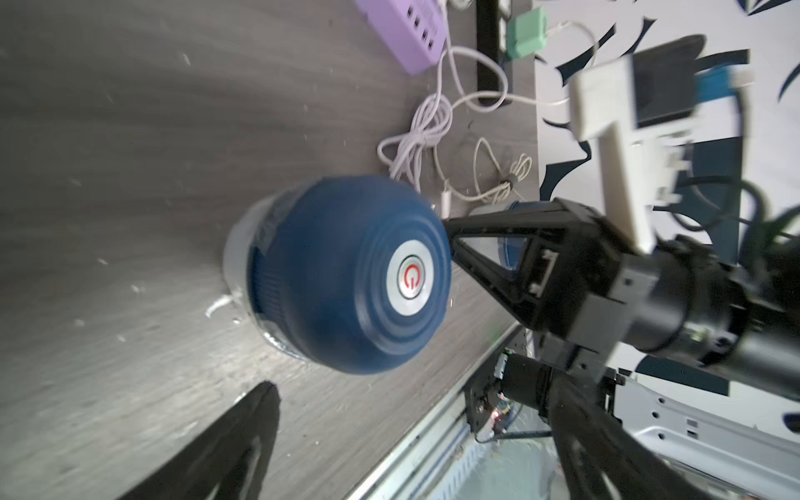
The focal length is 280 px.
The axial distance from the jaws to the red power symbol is 3.3 cm.
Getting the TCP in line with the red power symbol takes 0.2 cm right and 2.9 cm up.
